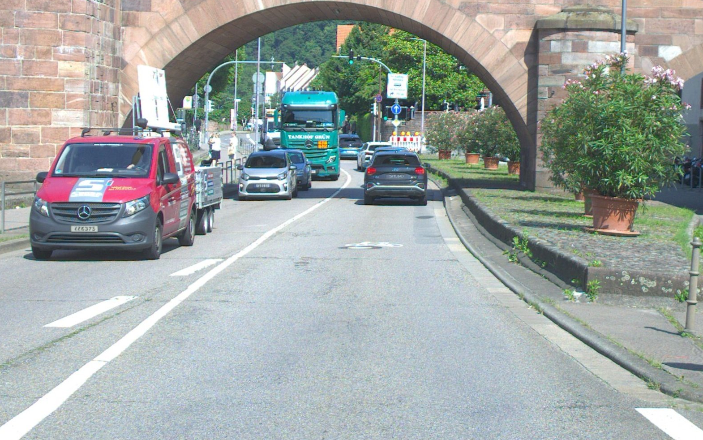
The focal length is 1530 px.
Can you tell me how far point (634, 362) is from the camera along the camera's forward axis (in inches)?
466

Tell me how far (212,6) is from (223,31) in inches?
30.1

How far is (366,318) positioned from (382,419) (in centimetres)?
565

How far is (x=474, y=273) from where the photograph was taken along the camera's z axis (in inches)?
813

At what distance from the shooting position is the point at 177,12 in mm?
43249

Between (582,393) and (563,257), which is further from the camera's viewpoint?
(563,257)

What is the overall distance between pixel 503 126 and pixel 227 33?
20.9 m

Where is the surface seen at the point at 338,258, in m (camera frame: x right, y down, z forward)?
(-0.19, 0.57, 22.75)

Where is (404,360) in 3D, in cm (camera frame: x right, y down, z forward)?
(42, 110, 1213)

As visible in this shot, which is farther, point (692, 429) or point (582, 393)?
point (582, 393)

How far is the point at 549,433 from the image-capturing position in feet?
29.1

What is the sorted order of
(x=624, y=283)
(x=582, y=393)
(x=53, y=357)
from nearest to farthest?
(x=582, y=393)
(x=53, y=357)
(x=624, y=283)

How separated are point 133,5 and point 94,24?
408 cm

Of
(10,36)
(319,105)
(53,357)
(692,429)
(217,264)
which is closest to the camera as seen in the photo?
(692,429)

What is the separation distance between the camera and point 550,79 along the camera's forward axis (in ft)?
140

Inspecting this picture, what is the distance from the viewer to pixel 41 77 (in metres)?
38.5

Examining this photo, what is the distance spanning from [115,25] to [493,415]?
32.8 metres

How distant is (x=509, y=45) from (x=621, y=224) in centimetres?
1938

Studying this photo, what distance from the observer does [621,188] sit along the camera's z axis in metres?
23.8

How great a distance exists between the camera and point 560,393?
10.4 meters

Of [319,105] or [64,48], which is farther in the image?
[319,105]

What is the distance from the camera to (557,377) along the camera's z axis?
11.1 meters

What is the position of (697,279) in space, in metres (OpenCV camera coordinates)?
(3.68, 0.63, 16.25)
